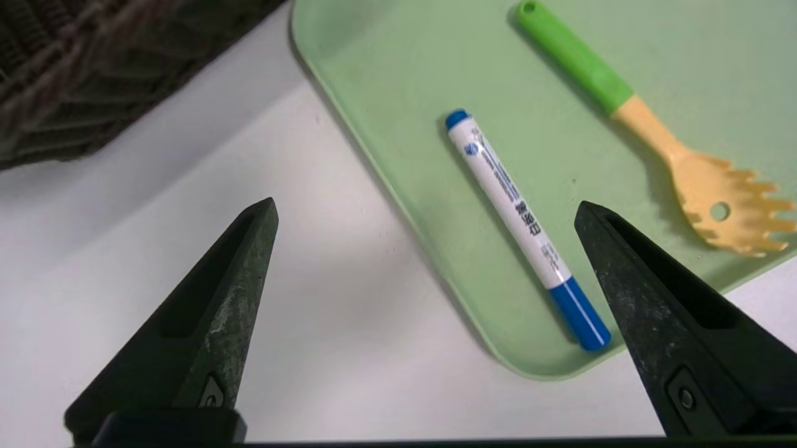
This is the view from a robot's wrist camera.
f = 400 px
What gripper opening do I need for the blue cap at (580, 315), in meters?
0.016m
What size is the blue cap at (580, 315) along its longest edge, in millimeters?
38mm
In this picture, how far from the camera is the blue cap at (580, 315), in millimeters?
205mm
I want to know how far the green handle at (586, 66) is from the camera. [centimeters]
20.7cm
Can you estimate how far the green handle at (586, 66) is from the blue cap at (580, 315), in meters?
0.129m
